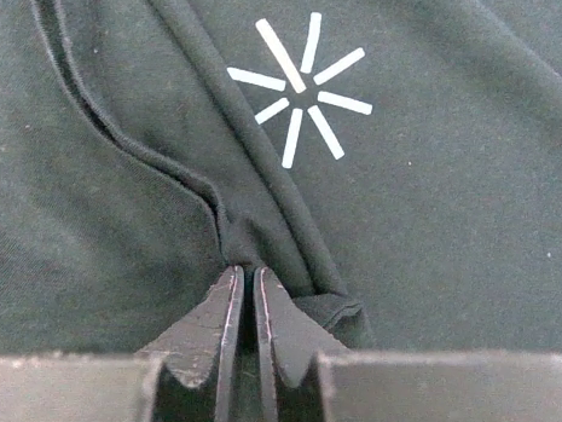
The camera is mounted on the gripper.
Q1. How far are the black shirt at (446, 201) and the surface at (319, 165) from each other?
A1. The 3D distance between the black shirt at (446, 201) and the surface at (319, 165) comes to 54 millimeters.

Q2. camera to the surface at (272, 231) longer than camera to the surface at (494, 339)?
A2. no

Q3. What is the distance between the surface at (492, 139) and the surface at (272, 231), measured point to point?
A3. Between the surface at (492, 139) and the surface at (272, 231), the distance is 98 millimeters.

